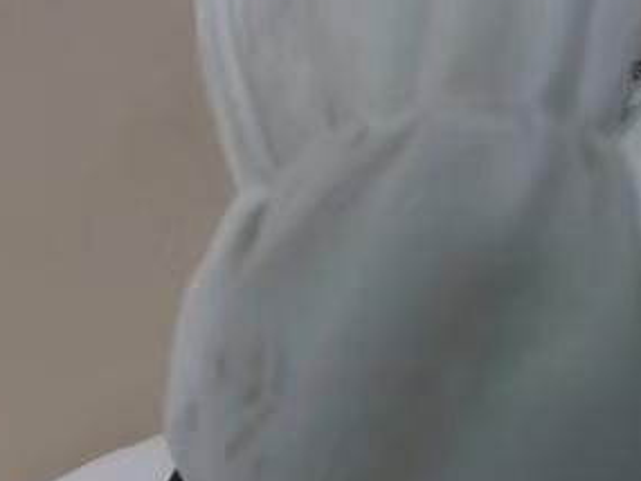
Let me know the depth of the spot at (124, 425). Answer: approx. 23.3 centimeters
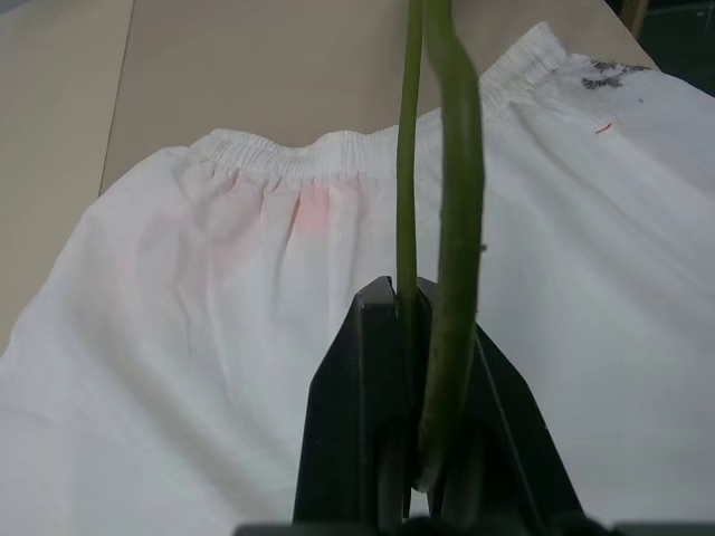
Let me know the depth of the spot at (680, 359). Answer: approx. 16.7 centimeters
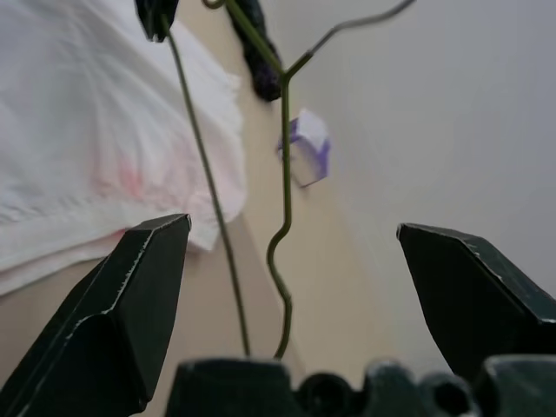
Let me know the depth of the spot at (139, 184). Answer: approx. 30.5 centimeters
